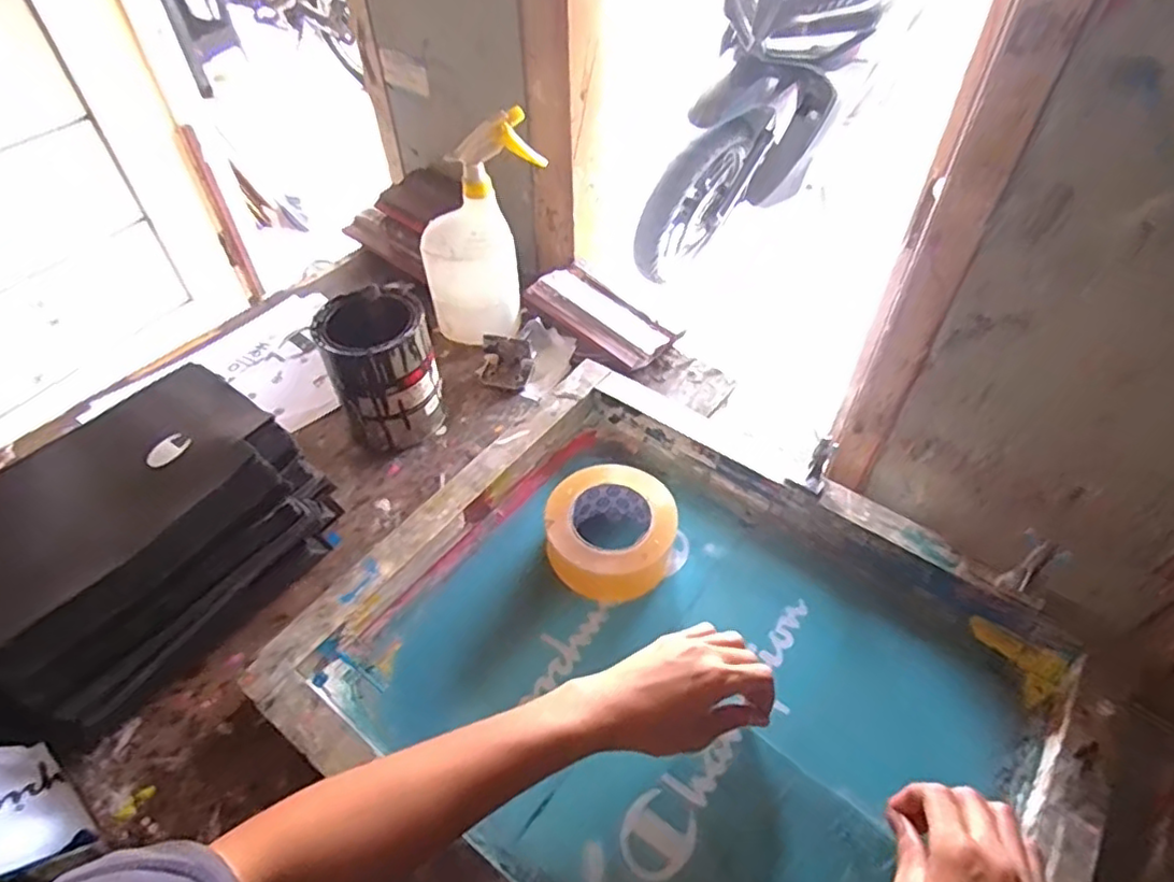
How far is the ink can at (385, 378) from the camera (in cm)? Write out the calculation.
Endpoints: (356, 289), (419, 444)
Real size ≈ 18.3 cm
Size in the image = sqrt((419 - 356)^2 + (444 - 289)^2) = 167 px
Focal length ≈ 670 px
Depth = focal length * real size / size in the image = 670 * 18.3 / 167 = 73.4 cm
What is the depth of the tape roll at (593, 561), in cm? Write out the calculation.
Endpoints: (611, 463), (611, 603)
Real size ≈ 13.4 cm
Size in the image = 603 - 463 = 140 px
Depth = focal length * real size / size in the image = 670 * 13.4 / 140 = 64.1 cm
